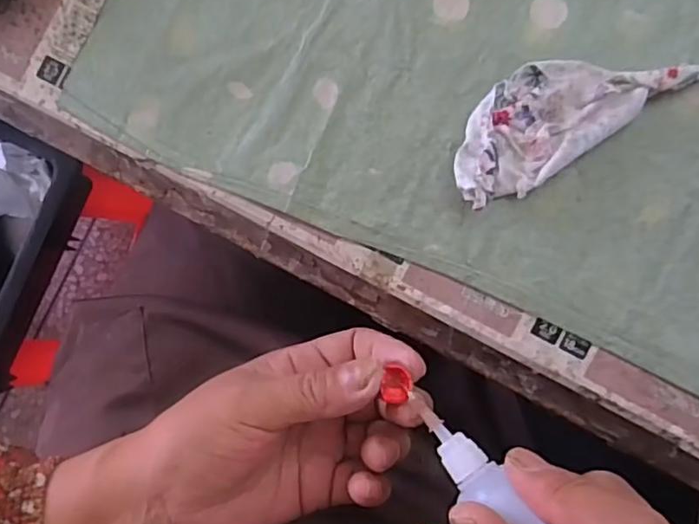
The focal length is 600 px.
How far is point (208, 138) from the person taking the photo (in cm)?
30.2

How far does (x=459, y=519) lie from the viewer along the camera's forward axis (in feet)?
0.735

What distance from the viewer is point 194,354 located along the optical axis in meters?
0.399

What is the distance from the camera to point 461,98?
306mm

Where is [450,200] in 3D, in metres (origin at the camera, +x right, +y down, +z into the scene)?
(0.048, -0.030, 0.303)

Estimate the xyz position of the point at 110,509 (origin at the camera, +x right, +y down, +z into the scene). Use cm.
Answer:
(-11.0, 11.4, 26.5)

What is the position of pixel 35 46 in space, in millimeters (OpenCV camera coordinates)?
(-169, -116, 302)

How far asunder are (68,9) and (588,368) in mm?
320

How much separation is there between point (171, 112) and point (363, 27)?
4.20 inches

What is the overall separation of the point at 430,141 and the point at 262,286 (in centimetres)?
16.7

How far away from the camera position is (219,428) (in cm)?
25.7

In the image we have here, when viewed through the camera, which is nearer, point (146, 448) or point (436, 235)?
point (146, 448)

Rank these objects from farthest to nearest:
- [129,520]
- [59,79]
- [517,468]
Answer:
[59,79] → [129,520] → [517,468]

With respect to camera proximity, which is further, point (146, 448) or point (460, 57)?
point (460, 57)

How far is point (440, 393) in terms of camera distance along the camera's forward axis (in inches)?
17.17

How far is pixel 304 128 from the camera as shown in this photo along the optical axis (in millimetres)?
301

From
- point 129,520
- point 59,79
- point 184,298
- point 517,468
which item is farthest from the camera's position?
point 184,298

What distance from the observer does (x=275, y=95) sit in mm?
303

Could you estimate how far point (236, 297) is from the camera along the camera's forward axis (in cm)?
41.1

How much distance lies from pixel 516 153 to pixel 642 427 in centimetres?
14.3

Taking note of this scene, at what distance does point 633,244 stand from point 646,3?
0.383 ft

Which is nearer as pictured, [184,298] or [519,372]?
[519,372]

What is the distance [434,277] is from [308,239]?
65 mm
